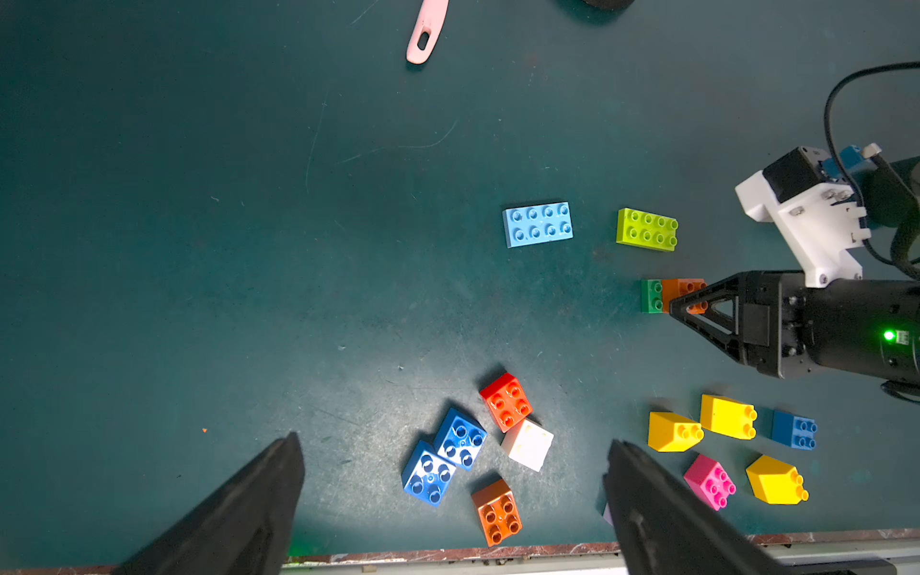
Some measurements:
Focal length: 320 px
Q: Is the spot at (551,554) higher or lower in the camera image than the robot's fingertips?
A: lower
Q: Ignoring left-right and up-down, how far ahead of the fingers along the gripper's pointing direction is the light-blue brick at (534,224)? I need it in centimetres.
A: about 21.4 cm
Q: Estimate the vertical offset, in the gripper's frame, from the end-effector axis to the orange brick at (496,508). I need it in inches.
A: down by 7.4 in
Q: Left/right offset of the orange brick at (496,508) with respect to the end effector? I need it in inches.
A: right by 1.3 in
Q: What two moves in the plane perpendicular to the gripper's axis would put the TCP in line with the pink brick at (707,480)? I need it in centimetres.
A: right by 24.6 cm; down by 21.7 cm
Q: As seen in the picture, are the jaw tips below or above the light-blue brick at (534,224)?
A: below
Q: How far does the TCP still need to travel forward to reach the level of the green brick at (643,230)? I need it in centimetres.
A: about 23.6 cm
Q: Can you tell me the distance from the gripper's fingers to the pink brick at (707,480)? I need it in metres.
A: about 0.355 m
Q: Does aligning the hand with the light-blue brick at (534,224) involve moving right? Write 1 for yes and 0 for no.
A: 1
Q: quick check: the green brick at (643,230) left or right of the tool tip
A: right
